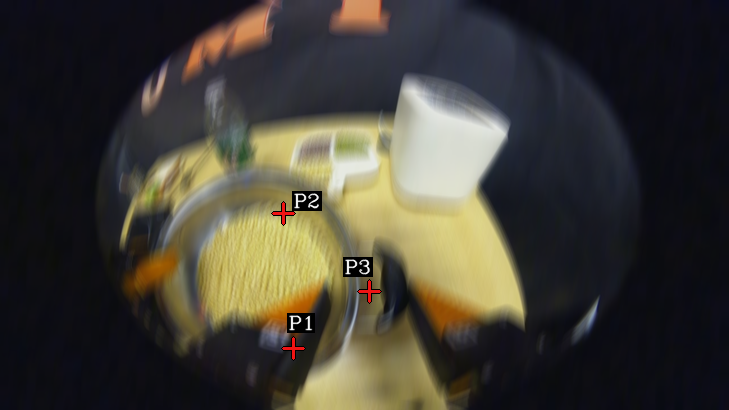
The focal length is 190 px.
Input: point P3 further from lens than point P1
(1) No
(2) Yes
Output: (2)
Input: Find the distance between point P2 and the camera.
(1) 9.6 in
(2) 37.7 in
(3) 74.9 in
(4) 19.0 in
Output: (1)
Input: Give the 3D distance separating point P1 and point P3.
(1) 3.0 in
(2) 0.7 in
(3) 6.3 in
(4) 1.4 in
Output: (3)
